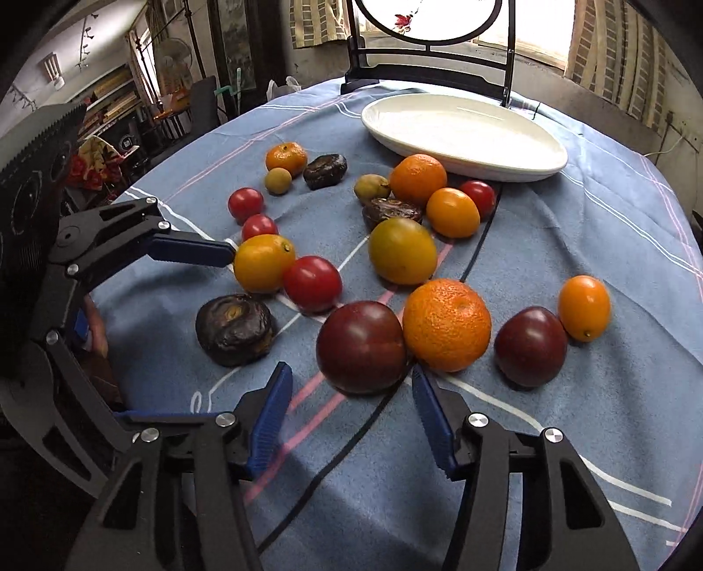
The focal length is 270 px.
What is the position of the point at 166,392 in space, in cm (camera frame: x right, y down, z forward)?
(-10.4, 5.2, 11.8)

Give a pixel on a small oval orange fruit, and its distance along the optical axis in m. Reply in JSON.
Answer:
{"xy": [584, 307], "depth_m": 0.109}

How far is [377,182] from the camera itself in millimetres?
192

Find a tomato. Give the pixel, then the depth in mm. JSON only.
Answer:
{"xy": [478, 197], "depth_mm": 175}

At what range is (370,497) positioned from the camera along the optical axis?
0.282ft

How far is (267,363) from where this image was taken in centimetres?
13.2

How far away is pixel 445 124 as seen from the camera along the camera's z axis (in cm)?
29.9

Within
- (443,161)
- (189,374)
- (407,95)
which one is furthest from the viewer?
(407,95)

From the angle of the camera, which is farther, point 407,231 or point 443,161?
point 443,161

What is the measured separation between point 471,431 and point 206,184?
34.1 centimetres

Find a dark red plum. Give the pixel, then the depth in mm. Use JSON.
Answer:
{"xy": [360, 345], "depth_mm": 106}

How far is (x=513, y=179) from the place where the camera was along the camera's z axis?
0.193 meters

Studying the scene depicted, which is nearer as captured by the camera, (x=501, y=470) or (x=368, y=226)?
(x=501, y=470)

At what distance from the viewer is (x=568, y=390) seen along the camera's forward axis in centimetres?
10.7

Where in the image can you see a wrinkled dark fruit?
[393, 211]

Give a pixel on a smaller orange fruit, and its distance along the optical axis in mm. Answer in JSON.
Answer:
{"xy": [452, 212], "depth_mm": 163}

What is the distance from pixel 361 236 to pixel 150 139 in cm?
433.8

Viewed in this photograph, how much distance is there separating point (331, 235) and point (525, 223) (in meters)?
0.158

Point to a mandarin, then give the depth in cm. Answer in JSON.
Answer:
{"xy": [287, 158], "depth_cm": 23.1}

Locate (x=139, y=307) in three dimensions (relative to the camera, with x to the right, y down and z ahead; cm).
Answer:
(-15.7, 0.6, 15.2)

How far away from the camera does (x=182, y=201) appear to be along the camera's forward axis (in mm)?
254

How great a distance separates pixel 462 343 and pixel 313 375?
7.1 cm

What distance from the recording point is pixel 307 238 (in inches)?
7.40
